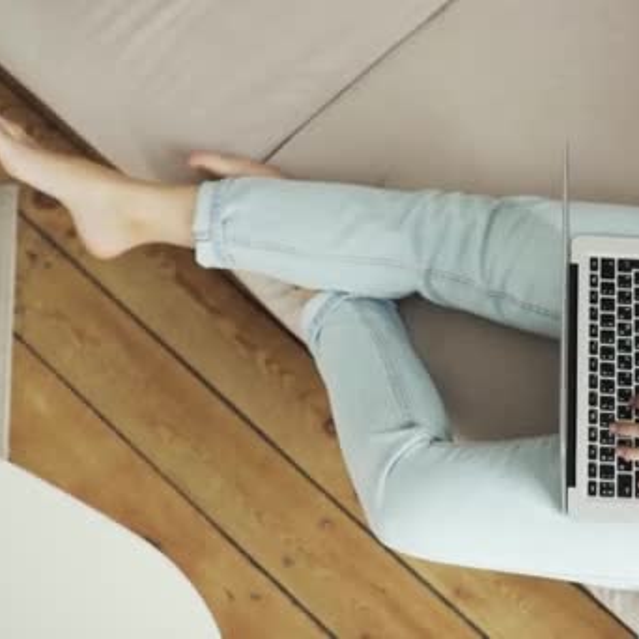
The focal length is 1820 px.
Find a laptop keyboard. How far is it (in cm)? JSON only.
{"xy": [630, 369], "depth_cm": 196.1}
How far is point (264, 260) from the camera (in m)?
2.084
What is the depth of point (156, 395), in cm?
245.9
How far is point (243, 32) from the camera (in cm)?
218.9
